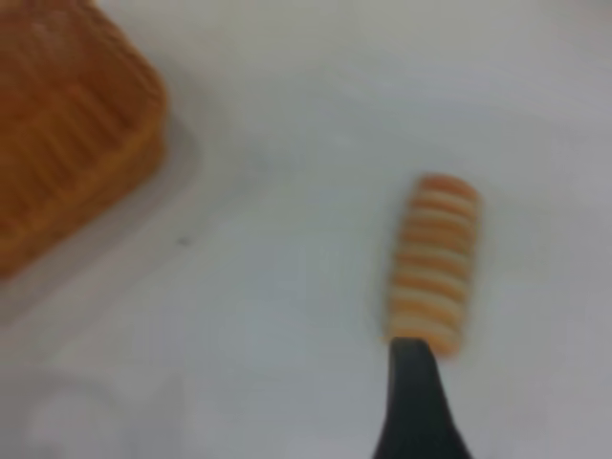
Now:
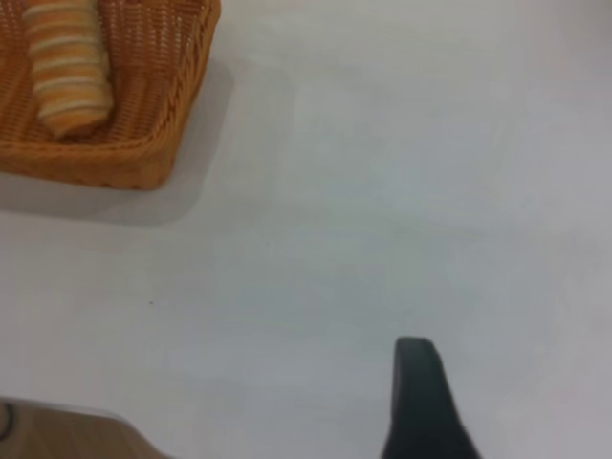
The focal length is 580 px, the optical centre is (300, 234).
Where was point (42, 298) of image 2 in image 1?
[97, 442]
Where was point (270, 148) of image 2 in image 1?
[347, 264]
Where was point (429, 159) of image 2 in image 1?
[539, 289]
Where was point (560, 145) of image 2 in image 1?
out of view
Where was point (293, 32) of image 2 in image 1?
[384, 104]
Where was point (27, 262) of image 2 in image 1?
[84, 395]
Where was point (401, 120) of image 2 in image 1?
[507, 233]
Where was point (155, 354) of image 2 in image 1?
out of view
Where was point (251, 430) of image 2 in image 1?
out of view
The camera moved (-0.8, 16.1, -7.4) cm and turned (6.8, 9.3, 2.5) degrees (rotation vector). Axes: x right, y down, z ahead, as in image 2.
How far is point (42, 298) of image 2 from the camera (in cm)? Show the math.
Match in image 1: (97, 442)
Lens distortion: small
With the camera's turn undone = (97, 442) rotated by (-6.8, -9.3, -2.5) degrees = (-19, 556)
Disparity in y = 556 - 298 = 258 px
Pixels from centre = 556 - 234 = 322 px
Depth = (focal length * move down - pixels from centre * move ahead) / disparity = (580 * 16.1 - 322 * (-7.4)) / 258 = (9338 - (-2382.8)) / 258 = 11720.8 / 258 = 45.4 cm
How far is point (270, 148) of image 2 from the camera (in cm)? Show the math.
Match in image 1: (347, 264)
Lens distortion: small
With the camera's turn undone = (347, 264) rotated by (-6.8, -9.3, -2.5) degrees = (255, 334)
Disparity in y = 334 - 148 = 186 px
Pixels from centre = 334 - 234 = 100 px
Depth = (focal length * move down - pixels from centre * move ahead) / disparity = (580 * 16.1 - 100 * (-7.4)) / 186 = (9338 - (-740)) / 186 = 10078 / 186 = 54.2 cm
